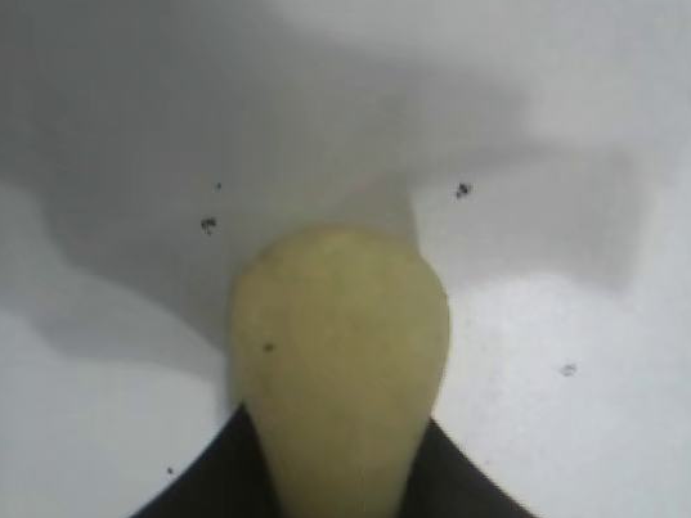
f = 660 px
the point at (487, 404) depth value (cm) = 12.5
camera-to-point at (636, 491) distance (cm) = 13.6
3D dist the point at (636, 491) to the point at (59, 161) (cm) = 12.6
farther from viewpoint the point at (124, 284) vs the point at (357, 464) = point at (124, 284)
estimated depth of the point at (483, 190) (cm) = 11.2
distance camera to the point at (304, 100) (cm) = 10.5
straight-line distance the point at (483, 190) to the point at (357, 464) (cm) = 5.0
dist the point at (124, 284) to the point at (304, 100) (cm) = 4.5
